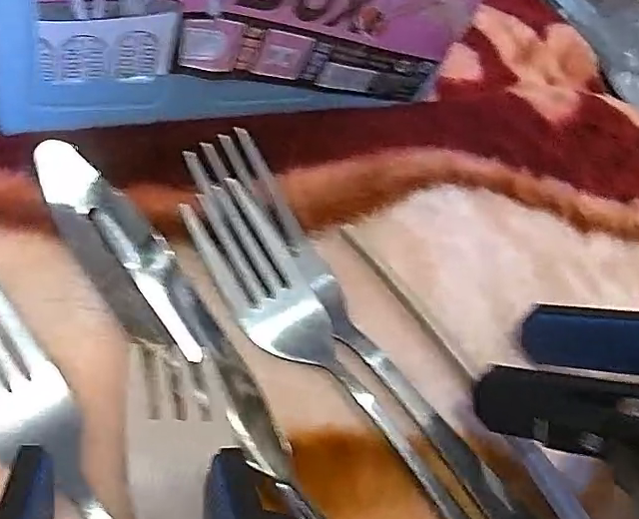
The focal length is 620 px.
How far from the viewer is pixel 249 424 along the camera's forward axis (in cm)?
13.7

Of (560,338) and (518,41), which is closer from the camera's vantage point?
(560,338)

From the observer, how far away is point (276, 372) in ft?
0.517

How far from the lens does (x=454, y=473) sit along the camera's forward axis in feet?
0.515

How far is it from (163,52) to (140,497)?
0.133m

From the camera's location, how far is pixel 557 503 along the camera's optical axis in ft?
0.530

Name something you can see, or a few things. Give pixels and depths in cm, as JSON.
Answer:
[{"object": "knife", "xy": [121, 242], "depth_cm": 15.8}]

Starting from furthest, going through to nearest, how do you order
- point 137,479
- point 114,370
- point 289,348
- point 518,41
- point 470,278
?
point 518,41, point 470,278, point 289,348, point 114,370, point 137,479

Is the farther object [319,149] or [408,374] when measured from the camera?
[319,149]

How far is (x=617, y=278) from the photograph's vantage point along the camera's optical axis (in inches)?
9.25

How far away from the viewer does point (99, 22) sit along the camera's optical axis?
0.165m

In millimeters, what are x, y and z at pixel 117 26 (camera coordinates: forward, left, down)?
(169, 57, -71)

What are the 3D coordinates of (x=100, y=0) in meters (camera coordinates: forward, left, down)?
(0.159, 0.059, -0.076)

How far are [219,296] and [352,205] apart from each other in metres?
0.061

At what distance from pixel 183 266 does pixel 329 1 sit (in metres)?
0.102

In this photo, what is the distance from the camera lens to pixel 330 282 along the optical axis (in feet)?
0.589

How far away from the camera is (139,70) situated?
185mm

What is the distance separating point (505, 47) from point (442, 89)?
8.2 cm
